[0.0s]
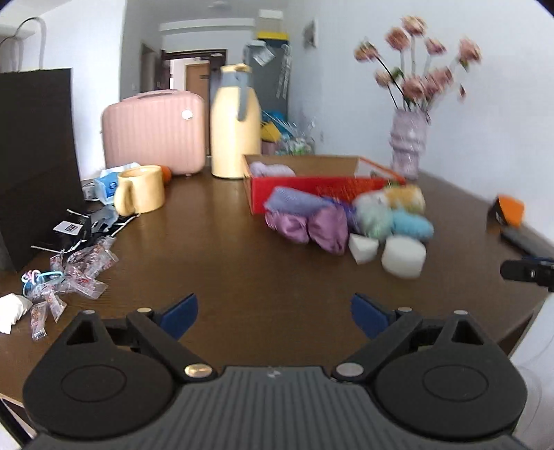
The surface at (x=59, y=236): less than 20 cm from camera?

No

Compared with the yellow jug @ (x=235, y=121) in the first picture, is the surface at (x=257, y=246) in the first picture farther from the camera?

No

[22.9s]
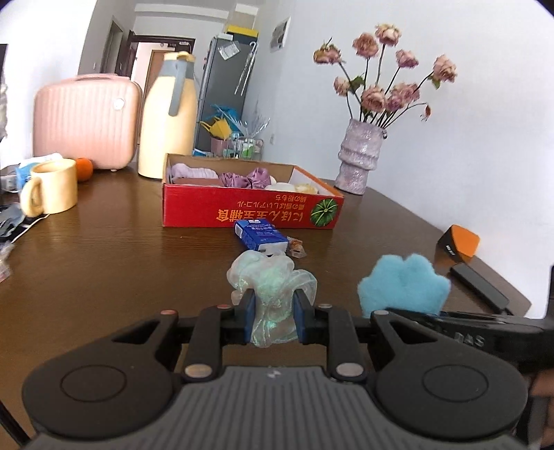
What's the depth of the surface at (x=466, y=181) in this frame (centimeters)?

61.9

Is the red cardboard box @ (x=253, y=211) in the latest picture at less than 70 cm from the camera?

Yes

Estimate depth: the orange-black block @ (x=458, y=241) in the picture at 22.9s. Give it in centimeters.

55.9

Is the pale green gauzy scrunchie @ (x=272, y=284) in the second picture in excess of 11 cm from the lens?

Yes

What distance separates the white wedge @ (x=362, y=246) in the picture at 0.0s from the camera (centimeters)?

33.8

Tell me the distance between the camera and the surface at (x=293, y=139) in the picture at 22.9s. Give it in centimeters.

173.4

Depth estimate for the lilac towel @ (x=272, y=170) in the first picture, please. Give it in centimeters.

61.4

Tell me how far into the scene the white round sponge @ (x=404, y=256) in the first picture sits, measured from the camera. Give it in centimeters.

30.0

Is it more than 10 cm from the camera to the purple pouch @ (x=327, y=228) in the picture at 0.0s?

Yes

